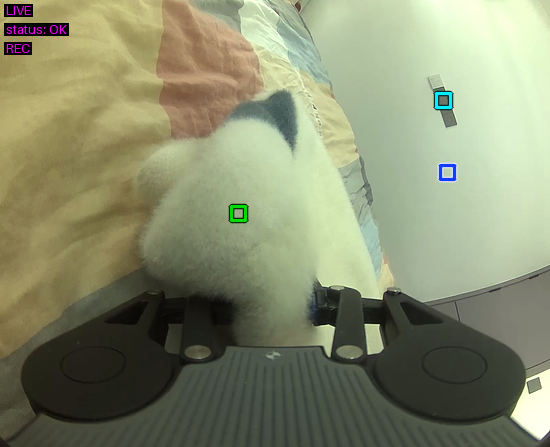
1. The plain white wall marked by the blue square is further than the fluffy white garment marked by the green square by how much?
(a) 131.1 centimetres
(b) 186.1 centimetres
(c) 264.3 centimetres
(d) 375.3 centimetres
a
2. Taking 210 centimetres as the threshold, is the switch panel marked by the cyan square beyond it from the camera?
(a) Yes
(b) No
b
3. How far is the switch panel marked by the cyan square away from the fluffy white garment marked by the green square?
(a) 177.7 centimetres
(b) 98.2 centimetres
a
